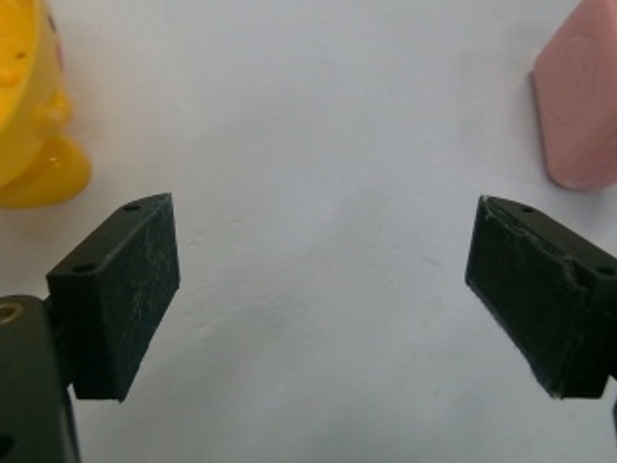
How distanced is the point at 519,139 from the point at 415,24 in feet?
0.279

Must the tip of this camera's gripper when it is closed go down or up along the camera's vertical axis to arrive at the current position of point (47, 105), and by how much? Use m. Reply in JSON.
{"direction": "up", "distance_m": 0.034}

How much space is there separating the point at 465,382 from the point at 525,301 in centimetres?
7.3

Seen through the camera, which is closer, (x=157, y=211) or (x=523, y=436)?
(x=157, y=211)

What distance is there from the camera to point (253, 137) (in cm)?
18.3

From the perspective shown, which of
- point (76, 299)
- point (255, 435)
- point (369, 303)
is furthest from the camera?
point (369, 303)

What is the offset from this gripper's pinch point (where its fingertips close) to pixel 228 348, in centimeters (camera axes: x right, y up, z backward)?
(-2.9, -4.5, -3.5)

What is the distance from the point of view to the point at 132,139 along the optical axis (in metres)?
0.176

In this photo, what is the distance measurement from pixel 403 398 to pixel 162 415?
0.080m

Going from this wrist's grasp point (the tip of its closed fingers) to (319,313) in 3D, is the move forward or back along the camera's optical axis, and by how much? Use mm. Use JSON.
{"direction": "forward", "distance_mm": 44}

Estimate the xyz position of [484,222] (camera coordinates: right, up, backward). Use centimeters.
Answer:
(4.2, 0.2, -10.0)

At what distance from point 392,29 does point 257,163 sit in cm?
11.2

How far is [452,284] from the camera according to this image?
0.163 meters

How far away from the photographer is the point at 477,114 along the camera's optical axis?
203mm

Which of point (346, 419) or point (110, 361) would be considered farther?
point (346, 419)

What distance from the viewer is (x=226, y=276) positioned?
15.4cm

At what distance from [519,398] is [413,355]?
3.9 cm

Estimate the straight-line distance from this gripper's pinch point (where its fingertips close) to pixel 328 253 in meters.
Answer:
0.057

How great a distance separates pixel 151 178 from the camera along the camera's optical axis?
169 mm

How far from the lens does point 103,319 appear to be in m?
0.072

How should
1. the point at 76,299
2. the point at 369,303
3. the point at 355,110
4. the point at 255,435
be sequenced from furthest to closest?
the point at 355,110, the point at 369,303, the point at 255,435, the point at 76,299

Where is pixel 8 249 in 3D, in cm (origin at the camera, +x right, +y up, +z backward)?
(-11.0, -0.7, -14.9)

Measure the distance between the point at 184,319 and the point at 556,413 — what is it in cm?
13.4

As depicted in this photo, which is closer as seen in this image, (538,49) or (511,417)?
(511,417)

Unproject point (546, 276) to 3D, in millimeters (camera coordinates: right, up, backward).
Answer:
(45, -9, -80)

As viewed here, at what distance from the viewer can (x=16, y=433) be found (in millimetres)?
48

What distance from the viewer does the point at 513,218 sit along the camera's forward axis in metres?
0.093
